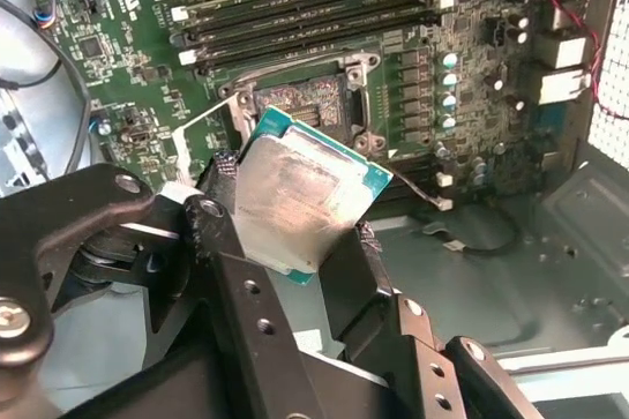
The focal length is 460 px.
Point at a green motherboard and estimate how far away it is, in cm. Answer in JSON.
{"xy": [396, 58], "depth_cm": 28.2}
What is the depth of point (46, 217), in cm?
8.1
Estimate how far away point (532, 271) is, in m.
0.278
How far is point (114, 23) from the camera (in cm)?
27.3
